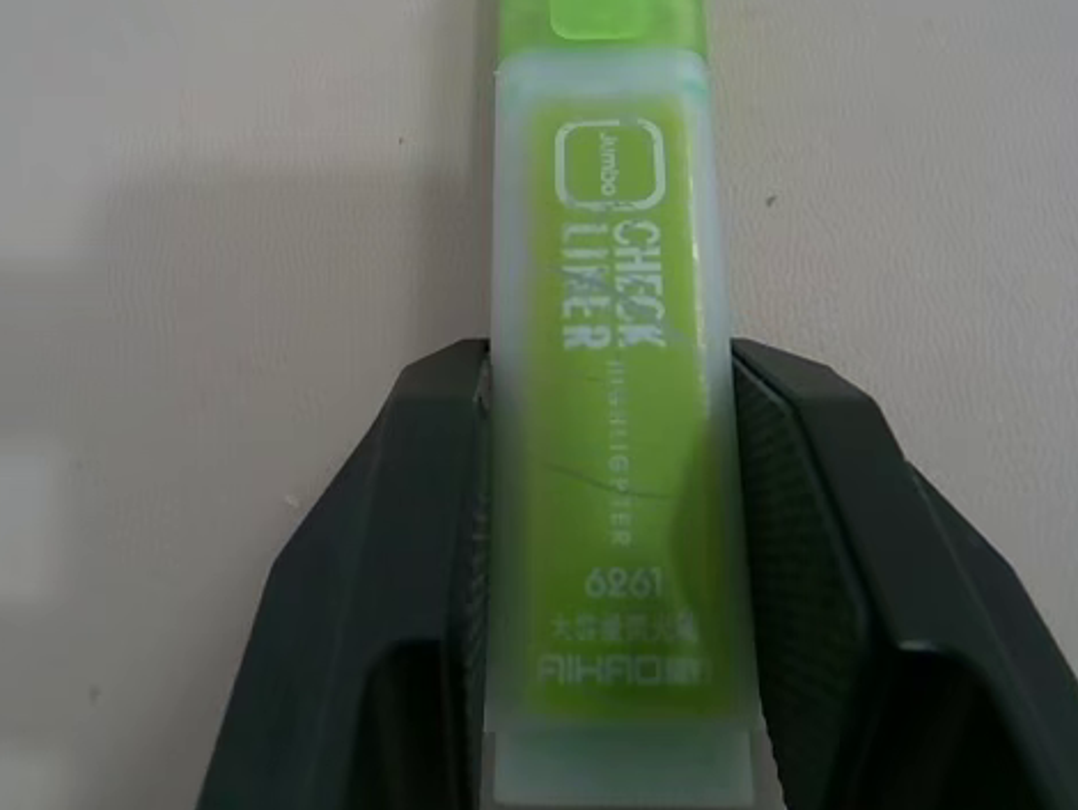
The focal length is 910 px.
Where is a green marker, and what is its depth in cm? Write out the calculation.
Location: (613, 359)
Opposite edges: (491, 322), (725, 322)
Size in pixels = 725 - 491 = 234 px
Real size ~ 2.4 cm
Distance = focal length * real size / size in pixels = 910 * 2.4 / 234 = 9.3 cm
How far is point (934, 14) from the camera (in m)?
0.122
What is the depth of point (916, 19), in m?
0.122
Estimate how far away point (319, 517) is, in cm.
6.8
